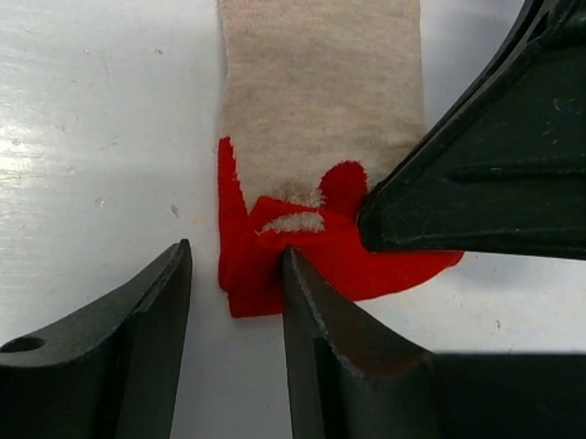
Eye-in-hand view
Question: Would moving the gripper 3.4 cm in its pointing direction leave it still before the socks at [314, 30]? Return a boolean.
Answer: true

